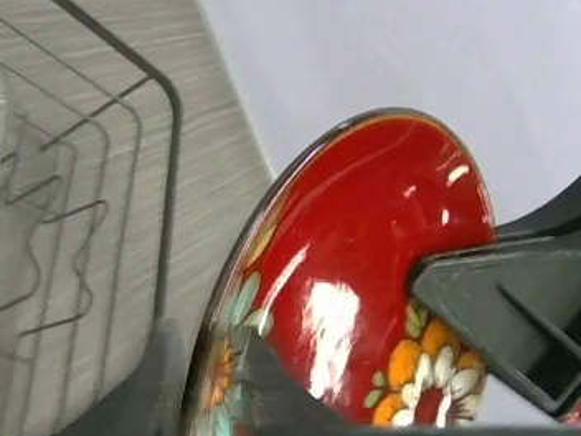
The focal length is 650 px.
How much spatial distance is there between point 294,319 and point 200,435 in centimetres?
4.9

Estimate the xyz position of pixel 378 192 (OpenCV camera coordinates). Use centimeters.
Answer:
(2.6, -0.8, 20.2)

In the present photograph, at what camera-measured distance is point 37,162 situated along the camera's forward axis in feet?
1.547

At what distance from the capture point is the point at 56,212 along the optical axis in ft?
1.551

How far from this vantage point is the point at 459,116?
0.721 metres

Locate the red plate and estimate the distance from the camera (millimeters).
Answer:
[358, 250], 205 millimeters

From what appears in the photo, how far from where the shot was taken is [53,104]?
0.501 meters

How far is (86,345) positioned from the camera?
459 millimetres

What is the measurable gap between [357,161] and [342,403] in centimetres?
7.8

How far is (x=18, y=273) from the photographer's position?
428mm

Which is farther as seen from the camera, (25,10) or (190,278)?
(190,278)

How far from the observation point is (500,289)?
0.236 m

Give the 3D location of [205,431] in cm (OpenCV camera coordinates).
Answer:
(-2.0, 5.1, 15.2)

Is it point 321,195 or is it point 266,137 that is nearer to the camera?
point 321,195

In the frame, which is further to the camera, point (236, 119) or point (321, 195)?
point (236, 119)

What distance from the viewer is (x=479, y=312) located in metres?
0.235

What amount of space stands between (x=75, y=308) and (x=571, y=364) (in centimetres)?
33.8

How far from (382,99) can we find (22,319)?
1.575 ft
